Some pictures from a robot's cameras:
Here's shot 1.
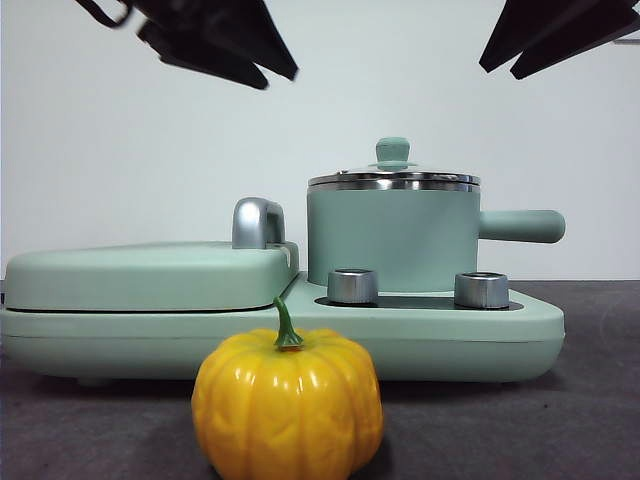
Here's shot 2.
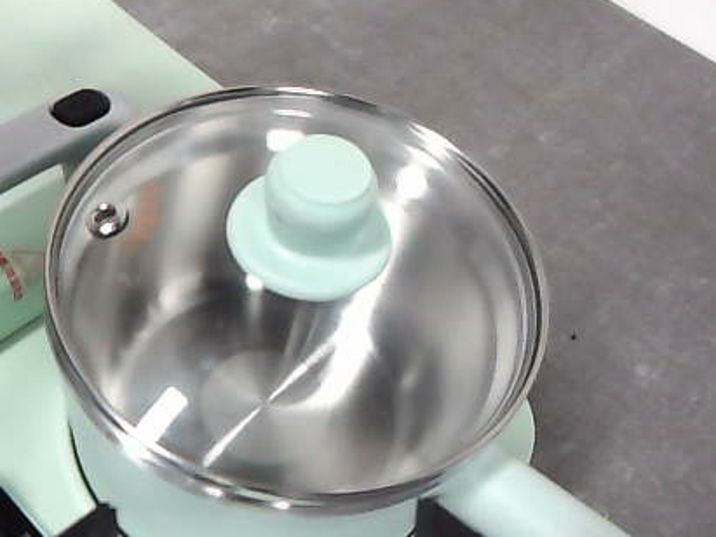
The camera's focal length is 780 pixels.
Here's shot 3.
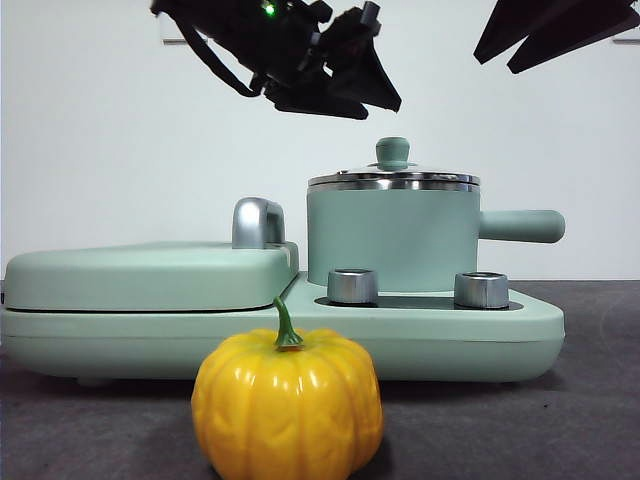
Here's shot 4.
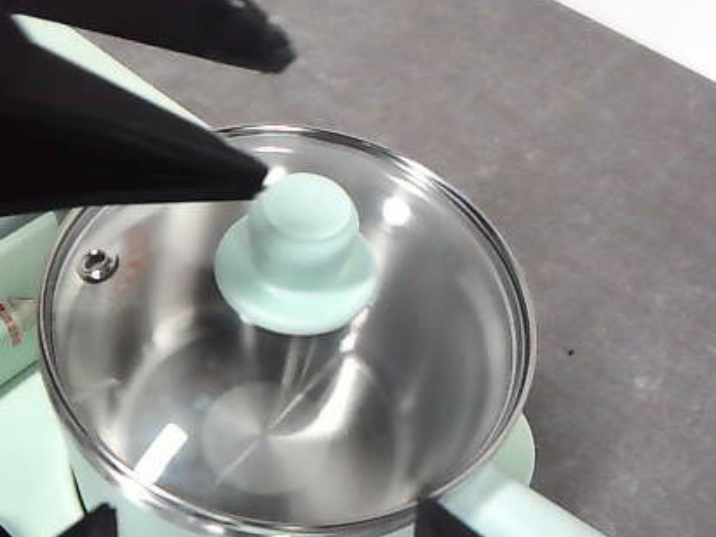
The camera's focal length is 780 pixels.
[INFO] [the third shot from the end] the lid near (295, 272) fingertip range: 11.0 cm.
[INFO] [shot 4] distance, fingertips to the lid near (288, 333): 11.9 cm.
